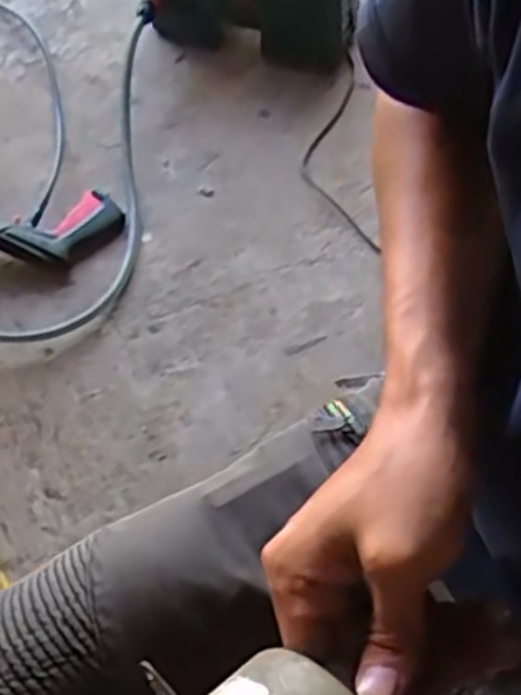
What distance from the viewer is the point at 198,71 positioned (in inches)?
60.56

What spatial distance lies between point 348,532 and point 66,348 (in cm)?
99.5

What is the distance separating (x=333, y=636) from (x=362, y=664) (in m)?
0.019

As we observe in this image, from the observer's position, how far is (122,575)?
50.4cm

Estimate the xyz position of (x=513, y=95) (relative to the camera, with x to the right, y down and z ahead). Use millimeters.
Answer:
(98, -97, 336)

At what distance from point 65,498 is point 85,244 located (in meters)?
0.419

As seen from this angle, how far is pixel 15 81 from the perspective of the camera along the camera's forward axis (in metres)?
1.562

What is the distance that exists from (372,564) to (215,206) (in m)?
1.137

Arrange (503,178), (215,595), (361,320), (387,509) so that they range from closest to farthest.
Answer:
(387,509), (503,178), (215,595), (361,320)

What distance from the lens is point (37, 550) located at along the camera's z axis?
3.640 ft

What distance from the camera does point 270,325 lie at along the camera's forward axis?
128.8 cm

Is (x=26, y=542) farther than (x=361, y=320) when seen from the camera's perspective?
No

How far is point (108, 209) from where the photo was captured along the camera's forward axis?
1.379 meters

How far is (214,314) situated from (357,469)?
95.9 centimetres

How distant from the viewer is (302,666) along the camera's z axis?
1.003ft

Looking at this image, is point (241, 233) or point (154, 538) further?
point (241, 233)

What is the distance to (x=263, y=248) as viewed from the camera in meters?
1.371

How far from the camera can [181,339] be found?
129.1 centimetres

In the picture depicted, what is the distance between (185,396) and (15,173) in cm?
51.5

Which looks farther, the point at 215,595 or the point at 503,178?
the point at 215,595

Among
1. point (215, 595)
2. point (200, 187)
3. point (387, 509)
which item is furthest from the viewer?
point (200, 187)

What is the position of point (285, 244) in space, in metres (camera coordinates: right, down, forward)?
(0.041, -0.163, 1.376)

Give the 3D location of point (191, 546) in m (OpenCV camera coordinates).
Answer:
(-0.043, 0.123, 0.512)
